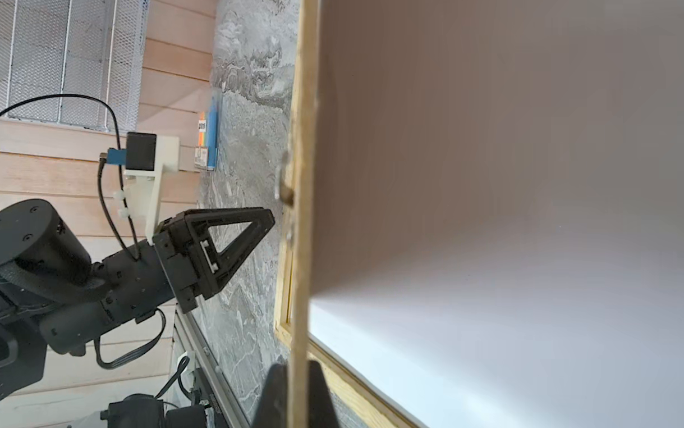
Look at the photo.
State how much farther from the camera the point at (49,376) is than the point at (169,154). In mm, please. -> 392
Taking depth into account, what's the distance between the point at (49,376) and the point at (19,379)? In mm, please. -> 560
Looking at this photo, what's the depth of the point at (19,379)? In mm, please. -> 272
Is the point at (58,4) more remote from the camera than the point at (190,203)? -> no
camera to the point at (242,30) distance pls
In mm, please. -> 553
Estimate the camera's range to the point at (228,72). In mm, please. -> 594
